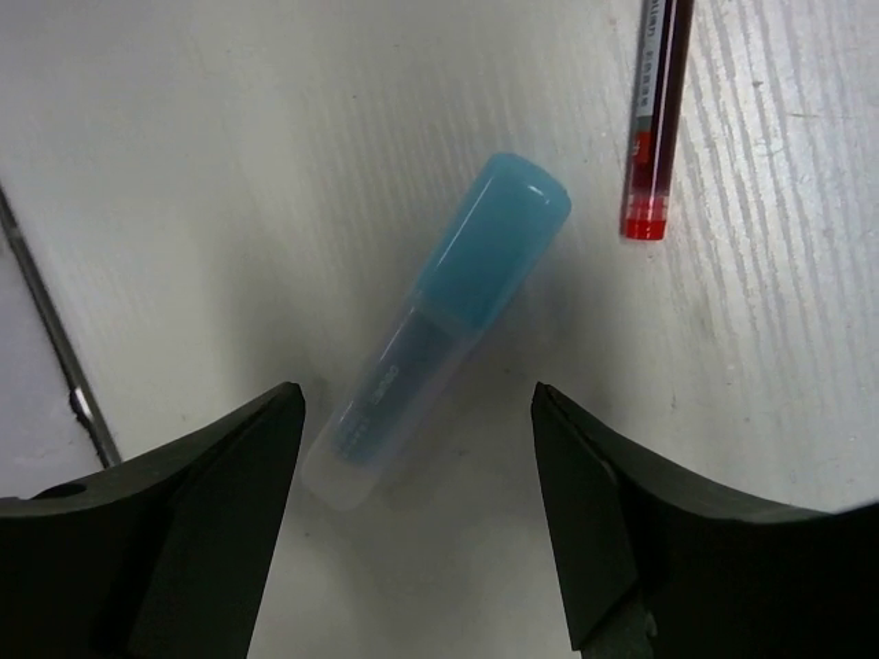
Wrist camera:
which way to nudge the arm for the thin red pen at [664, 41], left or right right
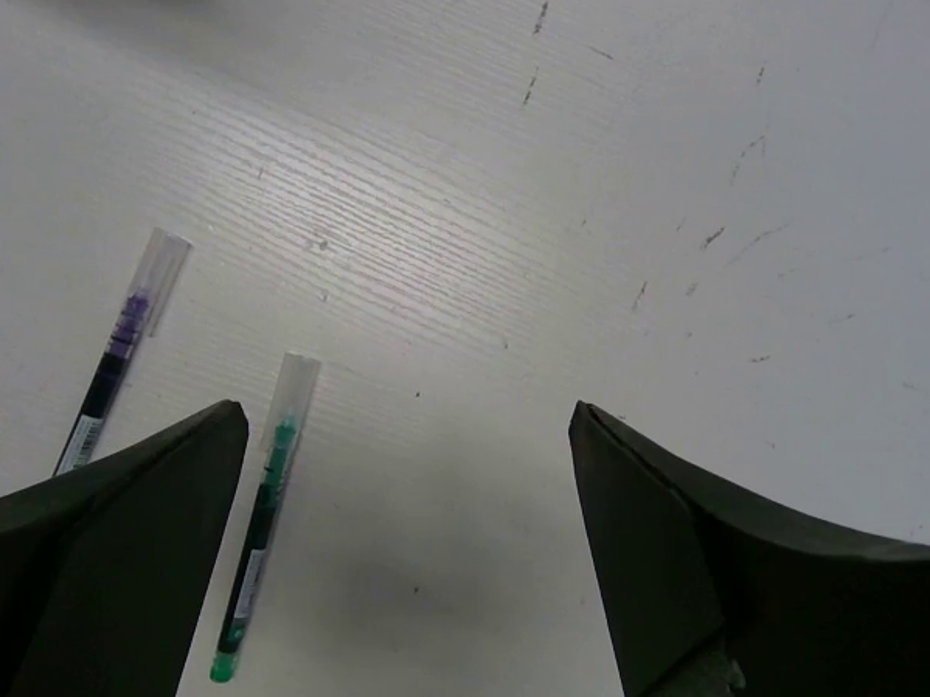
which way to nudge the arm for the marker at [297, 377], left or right left
